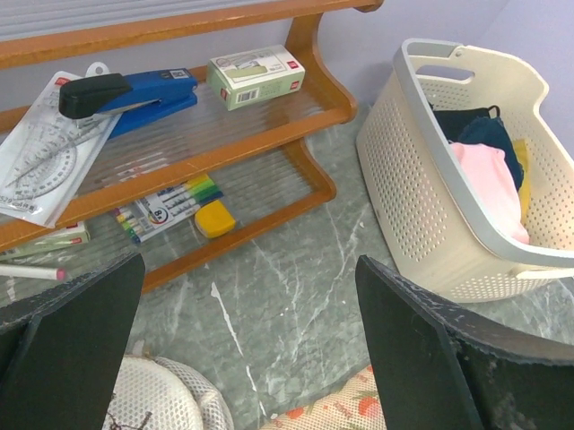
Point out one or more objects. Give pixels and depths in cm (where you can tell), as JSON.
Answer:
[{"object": "bag", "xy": [334, 414]}, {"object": "shelf", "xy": [235, 238], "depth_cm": 51.7}]

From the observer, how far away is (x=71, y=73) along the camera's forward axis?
0.399 meters

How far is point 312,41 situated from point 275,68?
0.081 meters

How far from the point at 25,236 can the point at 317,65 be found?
0.398m

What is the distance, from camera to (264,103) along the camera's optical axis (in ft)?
1.599

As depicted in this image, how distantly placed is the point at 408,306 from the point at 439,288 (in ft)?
1.567

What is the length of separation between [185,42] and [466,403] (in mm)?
476

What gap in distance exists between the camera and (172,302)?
0.471 metres

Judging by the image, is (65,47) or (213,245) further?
(213,245)

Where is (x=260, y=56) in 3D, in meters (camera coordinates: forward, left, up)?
(0.474, 0.033, 0.194)

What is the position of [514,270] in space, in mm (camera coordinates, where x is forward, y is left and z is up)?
(468, -267, -65)

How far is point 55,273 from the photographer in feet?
1.385

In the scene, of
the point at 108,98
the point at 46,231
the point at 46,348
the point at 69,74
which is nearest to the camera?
the point at 46,348

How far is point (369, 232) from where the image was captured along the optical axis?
0.622 metres

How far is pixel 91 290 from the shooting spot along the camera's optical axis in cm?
10.4

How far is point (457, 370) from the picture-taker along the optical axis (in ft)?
0.243

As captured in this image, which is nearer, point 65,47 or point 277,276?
point 65,47

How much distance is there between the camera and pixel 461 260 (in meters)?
0.475
